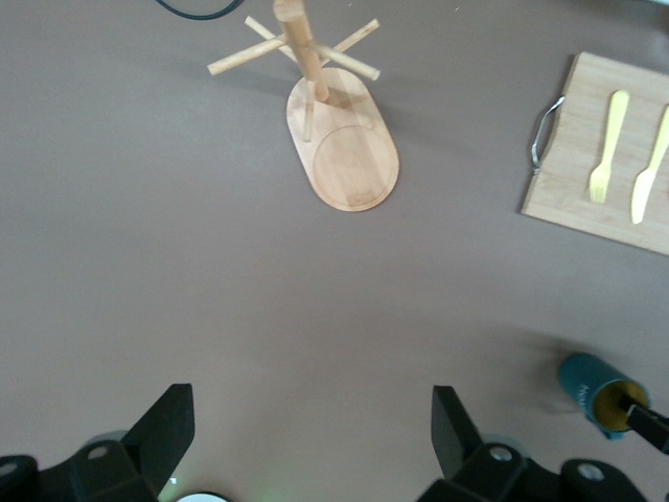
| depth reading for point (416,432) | 67.6 cm |
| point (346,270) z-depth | 64.3 cm |
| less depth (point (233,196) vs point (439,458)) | point (439,458) |
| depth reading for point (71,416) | 69.9 cm |
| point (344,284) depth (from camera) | 64.6 cm |
